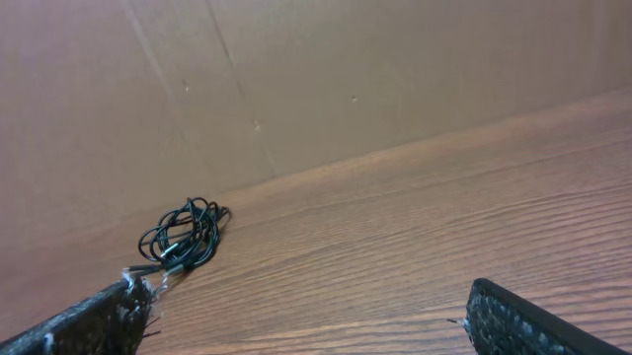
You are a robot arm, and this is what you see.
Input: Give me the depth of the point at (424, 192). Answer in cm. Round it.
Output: 45 cm
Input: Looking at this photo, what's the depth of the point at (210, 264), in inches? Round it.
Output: 18 in
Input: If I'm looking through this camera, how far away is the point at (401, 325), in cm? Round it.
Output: 28 cm
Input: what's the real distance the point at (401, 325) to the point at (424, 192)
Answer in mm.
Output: 216 mm
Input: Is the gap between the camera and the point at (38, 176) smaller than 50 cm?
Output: no
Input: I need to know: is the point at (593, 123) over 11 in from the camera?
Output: yes
